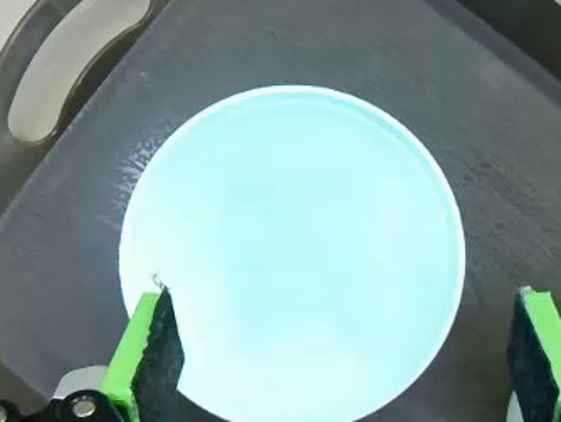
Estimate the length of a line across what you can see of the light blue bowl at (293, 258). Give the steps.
True span: about 11.3 cm
Edge pixels: (200, 112), (390, 401)
Span in the image = sqrt((390 - 200)^2 + (401 - 112)^2) = 346 px
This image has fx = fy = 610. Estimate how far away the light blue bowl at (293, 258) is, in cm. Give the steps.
Distance from the camera = focal length * true span / span in the image = 610 * 11.3 / 346 = 19.9 cm
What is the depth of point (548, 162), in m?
0.267
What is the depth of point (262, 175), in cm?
19.5
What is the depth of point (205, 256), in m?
0.188
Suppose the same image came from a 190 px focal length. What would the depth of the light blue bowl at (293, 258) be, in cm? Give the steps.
Distance from the camera = focal length * true span / span in the image = 190 * 11.3 / 346 = 6.2 cm
